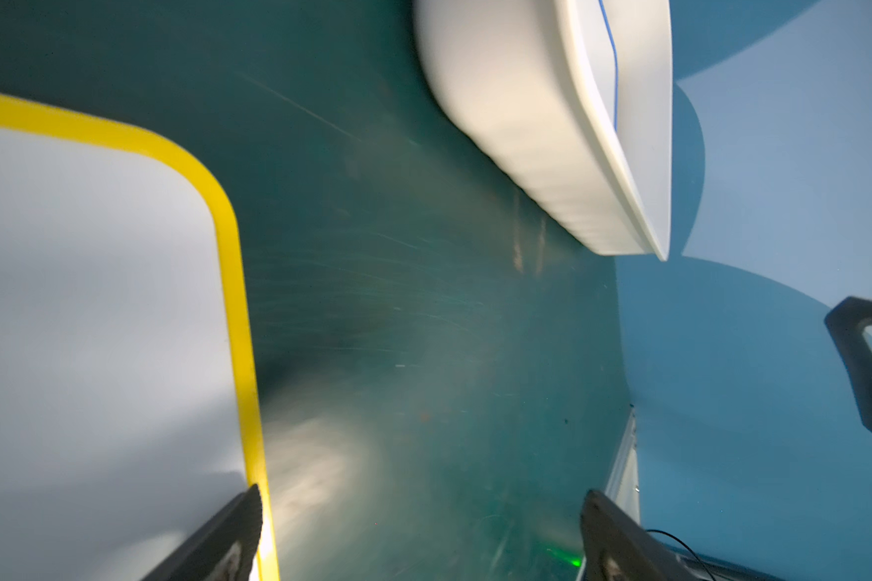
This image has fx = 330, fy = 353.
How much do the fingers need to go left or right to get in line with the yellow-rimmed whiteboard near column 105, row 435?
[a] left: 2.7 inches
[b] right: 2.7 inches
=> a
